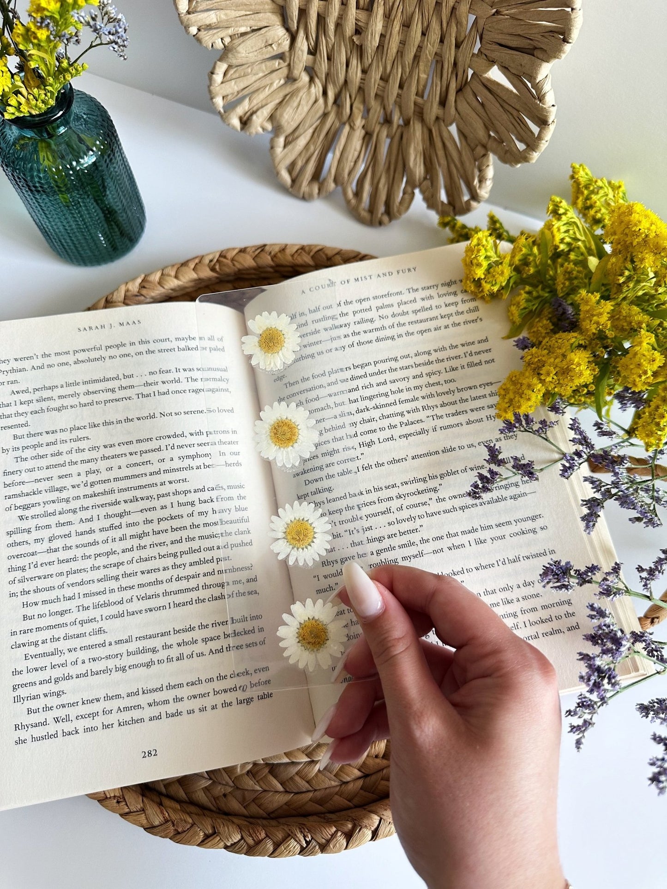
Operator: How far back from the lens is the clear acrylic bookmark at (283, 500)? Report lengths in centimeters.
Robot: Approximately 38.1 cm.
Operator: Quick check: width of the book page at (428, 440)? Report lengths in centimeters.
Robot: Approximately 12.1 cm.
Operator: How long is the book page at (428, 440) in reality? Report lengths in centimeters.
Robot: Approximately 19.2 cm.
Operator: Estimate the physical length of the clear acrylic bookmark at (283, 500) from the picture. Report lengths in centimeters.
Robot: Approximately 15.6 cm.
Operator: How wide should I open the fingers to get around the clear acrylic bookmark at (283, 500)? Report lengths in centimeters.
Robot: Approximately 5.4 cm.
